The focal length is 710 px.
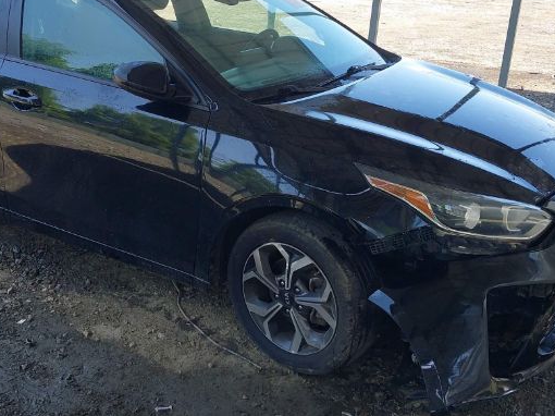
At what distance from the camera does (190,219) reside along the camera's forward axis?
3.22 meters

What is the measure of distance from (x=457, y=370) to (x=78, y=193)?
6.42 ft

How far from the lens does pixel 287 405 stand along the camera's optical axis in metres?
3.02

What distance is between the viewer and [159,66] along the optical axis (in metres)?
3.14

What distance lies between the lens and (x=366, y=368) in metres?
3.27

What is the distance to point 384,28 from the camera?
13136 millimetres

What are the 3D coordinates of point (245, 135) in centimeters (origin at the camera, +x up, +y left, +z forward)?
(31, 14, 305)

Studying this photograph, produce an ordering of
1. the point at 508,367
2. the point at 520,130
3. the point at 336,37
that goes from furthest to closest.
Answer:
the point at 336,37 → the point at 520,130 → the point at 508,367

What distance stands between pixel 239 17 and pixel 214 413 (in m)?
2.11

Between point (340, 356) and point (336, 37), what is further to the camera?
point (336, 37)

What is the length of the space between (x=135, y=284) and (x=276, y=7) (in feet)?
5.90

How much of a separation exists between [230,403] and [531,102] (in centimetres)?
229

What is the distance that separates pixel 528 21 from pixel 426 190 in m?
13.9

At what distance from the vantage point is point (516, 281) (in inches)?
107

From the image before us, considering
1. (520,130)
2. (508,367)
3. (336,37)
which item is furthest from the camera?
(336,37)

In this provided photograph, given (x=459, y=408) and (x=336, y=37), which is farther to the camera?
(x=336, y=37)

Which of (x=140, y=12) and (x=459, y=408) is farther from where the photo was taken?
(x=140, y=12)

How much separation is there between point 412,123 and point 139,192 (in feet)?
4.21

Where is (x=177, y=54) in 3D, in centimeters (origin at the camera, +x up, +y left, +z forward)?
(71, 46, 326)

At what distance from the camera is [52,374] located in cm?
313

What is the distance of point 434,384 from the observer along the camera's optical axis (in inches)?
109

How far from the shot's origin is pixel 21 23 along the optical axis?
364 centimetres

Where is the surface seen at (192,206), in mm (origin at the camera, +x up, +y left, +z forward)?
(7, 385, 3195)
